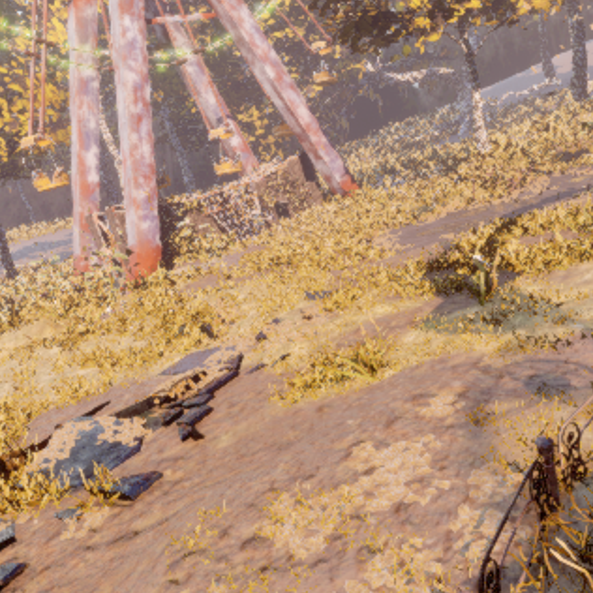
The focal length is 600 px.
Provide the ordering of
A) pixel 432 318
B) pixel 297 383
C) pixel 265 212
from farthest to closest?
1. pixel 265 212
2. pixel 432 318
3. pixel 297 383

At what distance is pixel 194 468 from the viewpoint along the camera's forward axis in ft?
30.2

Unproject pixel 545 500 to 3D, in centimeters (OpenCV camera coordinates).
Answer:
(221, 181, 512)

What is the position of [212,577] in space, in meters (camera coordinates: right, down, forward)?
(-0.84, 2.85, 5.92)

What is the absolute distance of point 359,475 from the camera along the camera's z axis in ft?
22.8

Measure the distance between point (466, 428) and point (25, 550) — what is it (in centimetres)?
626

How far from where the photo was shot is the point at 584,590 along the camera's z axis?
435 centimetres

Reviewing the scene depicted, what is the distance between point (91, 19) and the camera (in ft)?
117

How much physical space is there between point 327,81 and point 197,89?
29.7 ft

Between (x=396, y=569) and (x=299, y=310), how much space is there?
1078 centimetres

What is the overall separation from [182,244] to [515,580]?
3098cm

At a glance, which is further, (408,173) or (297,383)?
(408,173)

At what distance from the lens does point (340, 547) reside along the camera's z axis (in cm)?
573

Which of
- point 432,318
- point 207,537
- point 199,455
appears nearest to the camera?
point 207,537

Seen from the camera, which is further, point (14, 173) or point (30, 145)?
point (14, 173)

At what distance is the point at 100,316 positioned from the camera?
72.1ft

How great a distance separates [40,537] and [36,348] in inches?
605

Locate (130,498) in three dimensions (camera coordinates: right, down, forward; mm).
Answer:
(-2427, 2990, 8738)

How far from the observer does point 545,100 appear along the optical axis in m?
72.4

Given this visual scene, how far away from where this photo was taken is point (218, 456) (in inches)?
368

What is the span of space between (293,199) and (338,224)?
8081mm

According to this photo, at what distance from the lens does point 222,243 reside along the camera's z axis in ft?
105
